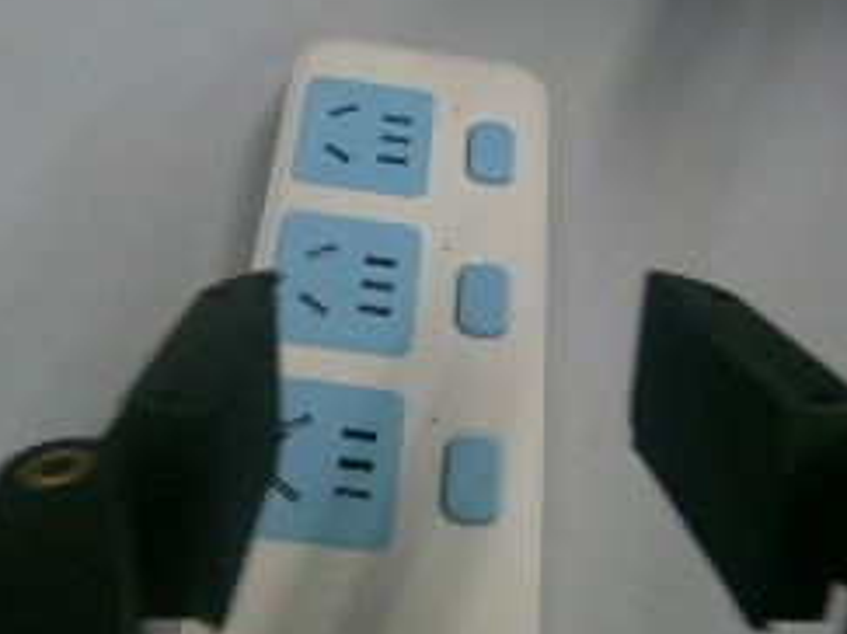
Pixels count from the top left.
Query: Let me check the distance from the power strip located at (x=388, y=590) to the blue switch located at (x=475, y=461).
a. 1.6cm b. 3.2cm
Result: b
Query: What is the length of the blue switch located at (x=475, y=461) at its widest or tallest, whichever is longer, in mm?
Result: 18mm
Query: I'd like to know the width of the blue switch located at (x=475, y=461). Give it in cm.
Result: 1.2cm
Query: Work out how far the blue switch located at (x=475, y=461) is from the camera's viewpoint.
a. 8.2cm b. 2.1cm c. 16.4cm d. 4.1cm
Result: c
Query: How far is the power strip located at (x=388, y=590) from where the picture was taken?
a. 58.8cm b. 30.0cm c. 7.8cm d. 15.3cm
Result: d
